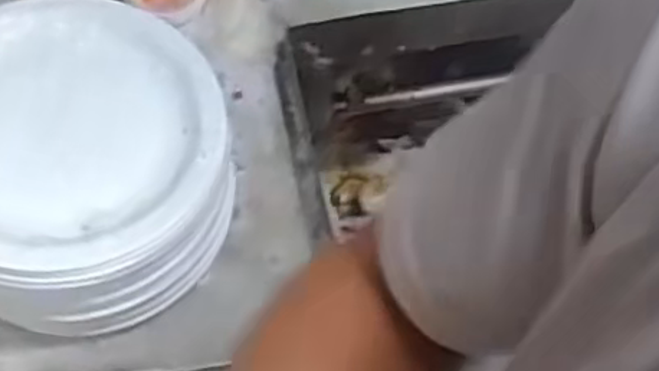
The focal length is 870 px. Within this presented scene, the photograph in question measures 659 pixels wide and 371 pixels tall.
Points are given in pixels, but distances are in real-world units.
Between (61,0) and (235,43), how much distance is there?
17.9cm

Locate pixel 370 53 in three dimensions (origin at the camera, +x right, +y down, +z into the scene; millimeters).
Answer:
(37, -121, 800)

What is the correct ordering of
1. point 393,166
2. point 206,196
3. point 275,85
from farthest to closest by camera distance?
point 393,166, point 275,85, point 206,196

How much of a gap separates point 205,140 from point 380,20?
0.758ft

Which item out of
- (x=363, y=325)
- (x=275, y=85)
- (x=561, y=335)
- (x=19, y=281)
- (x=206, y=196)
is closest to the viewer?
(x=561, y=335)

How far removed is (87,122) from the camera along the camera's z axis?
614mm

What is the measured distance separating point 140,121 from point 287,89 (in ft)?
0.571

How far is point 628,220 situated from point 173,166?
0.391m

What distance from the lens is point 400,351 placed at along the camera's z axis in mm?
463

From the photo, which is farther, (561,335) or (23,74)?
(23,74)

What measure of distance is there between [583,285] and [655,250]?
39mm

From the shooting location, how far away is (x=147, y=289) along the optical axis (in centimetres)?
60.3

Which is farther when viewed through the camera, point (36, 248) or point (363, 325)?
point (36, 248)

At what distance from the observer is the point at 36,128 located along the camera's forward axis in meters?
0.606

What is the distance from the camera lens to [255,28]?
2.582ft

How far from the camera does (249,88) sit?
0.758 metres

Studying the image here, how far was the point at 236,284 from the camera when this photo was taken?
0.671 m

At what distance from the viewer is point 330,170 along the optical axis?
1.172 metres

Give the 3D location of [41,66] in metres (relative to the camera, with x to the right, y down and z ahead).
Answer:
(-0.214, -0.088, 0.628)

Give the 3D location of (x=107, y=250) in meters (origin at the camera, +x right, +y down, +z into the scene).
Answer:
(-0.142, 0.042, 0.549)

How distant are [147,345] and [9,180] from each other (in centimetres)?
16.1

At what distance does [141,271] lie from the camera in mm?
575
